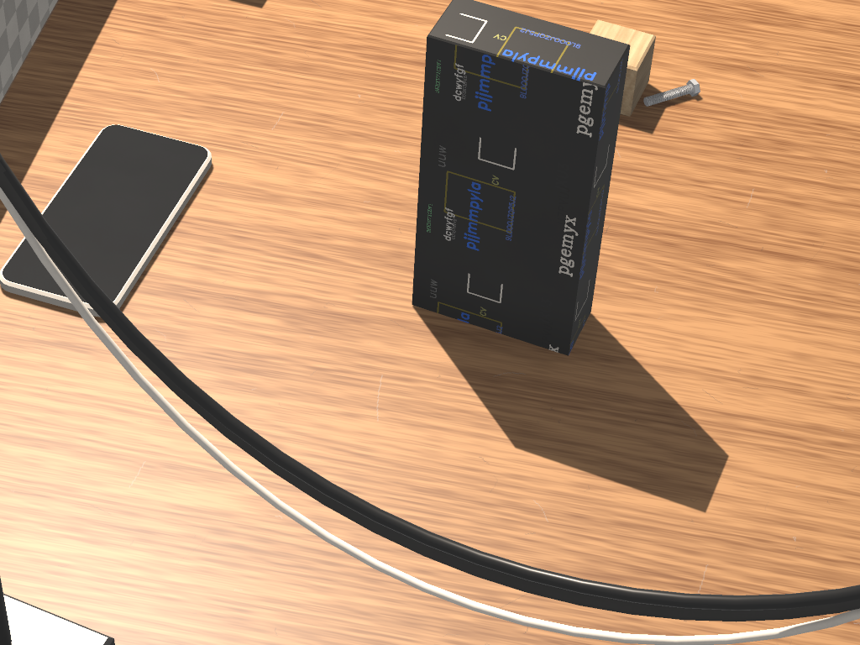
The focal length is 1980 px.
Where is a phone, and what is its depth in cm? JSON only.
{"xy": [112, 212], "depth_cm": 112.2}
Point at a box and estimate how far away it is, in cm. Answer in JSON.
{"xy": [515, 171], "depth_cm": 99.6}
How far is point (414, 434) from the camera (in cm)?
102.6
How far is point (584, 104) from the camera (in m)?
0.950
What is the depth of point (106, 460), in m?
1.004
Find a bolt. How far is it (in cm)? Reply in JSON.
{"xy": [673, 93], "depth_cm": 122.4}
